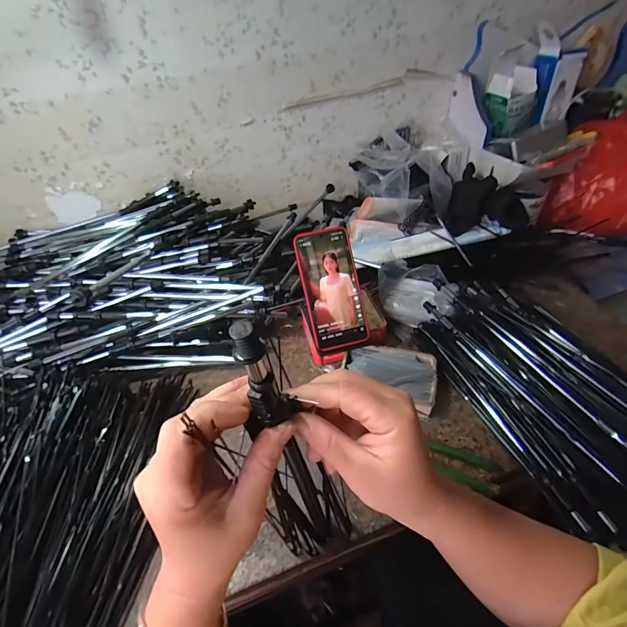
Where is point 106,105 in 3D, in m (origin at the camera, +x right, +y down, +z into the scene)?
(-0.349, -0.350, 0.620)

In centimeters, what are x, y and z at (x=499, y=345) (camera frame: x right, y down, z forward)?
(26.1, 4.4, 51.7)

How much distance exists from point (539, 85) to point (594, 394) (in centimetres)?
70.4

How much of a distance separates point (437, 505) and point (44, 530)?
1.323 ft

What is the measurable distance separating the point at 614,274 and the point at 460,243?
0.325 metres

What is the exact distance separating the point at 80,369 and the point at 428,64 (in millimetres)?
848

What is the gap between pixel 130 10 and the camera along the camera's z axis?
55.6 cm

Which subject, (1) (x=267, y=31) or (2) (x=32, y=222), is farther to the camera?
(2) (x=32, y=222)

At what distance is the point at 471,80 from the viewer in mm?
767

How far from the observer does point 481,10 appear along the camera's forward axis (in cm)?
71.7

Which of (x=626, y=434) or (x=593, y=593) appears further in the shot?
(x=626, y=434)

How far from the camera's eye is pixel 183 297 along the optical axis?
0.575 metres

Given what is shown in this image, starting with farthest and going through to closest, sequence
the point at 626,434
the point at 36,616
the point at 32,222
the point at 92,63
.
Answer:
the point at 32,222 > the point at 92,63 > the point at 626,434 > the point at 36,616

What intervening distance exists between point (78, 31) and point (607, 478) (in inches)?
35.89

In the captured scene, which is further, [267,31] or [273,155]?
[273,155]

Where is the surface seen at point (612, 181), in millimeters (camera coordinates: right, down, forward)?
(591, -260, 727)

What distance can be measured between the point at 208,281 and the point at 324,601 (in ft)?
2.947

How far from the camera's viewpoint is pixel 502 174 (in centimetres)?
71.8

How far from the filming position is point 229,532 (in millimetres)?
197

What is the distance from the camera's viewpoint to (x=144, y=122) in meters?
0.655

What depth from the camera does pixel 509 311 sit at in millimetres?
536

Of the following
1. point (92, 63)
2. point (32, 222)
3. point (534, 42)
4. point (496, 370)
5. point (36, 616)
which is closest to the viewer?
point (36, 616)

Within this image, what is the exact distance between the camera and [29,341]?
541 millimetres
